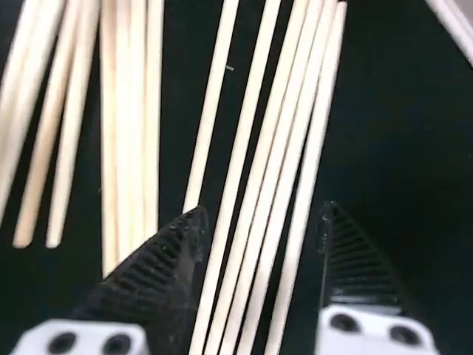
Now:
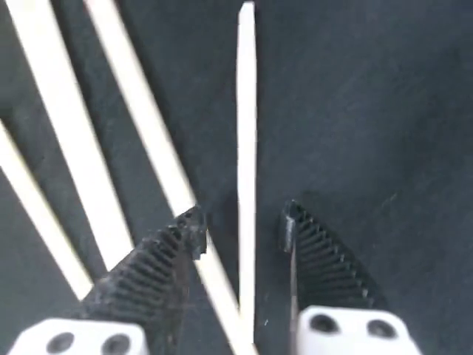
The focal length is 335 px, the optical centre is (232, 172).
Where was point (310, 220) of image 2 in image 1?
on the gripper
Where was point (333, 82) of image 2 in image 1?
out of view
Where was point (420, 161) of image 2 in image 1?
out of view
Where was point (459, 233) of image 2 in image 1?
out of view
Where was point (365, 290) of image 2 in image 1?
on the gripper
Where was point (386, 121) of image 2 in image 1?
out of view
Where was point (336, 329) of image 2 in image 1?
on the gripper
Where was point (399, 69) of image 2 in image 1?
out of view
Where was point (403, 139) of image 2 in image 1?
out of view
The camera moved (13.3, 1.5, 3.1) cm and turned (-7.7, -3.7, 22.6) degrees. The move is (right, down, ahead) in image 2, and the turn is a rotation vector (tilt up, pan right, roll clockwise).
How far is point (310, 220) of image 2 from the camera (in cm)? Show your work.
In image 1: it moves with the camera, so can't triangulate
Depth ~ 11.8 cm
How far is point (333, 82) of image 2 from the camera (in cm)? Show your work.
In image 1: out of view, so can't triangulate
Depth ~ 12.9 cm
